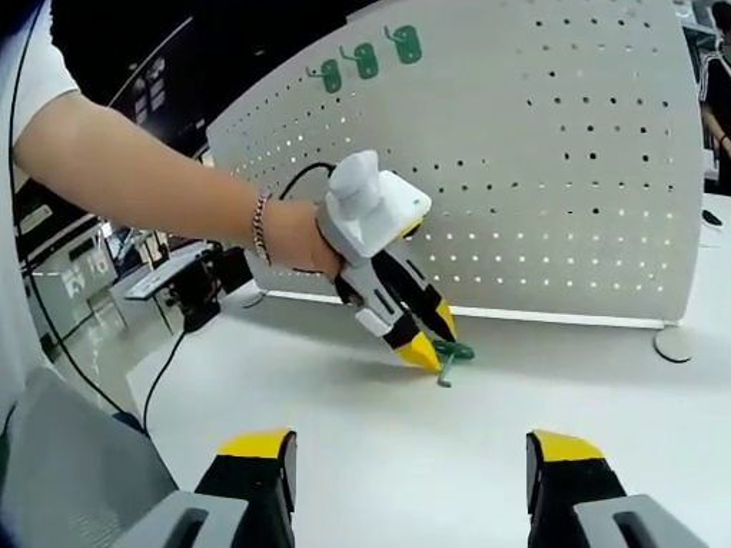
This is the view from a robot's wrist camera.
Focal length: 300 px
Distance between the pegboard located at [560, 156] and the point at [415, 80] please about 15.8cm
Distance between the hook located at [452, 356] and the point at [427, 387] please about 4.3cm
Distance between the point at [634, 334] and the point at [228, 180] please about 42.6cm
Distance between the point at [382, 346] and the point at [521, 132] please about 27.4cm
Distance of the pegboard located at [560, 156] from the lens? about 21.3cm
Seen from the camera, which is farther off, the hook located at [452, 356] or the point at [521, 132]? the hook located at [452, 356]
Which is farther away in this picture, the point at [634, 334] or the point at [419, 266]? the point at [419, 266]
i need the depth for the point at [228, 180] about 24.4cm
